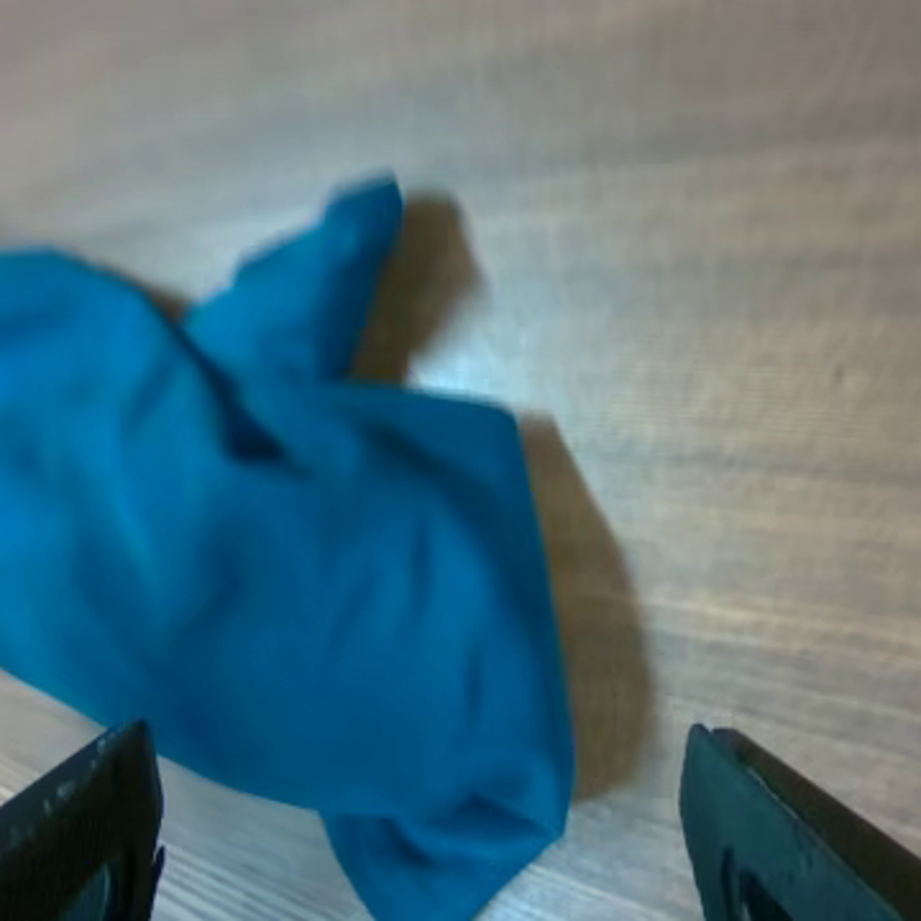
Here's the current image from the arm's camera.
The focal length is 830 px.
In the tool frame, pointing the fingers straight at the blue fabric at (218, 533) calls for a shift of 8 cm left and 7 cm down.
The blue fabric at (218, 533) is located 21 cm from the end effector's fingertips.
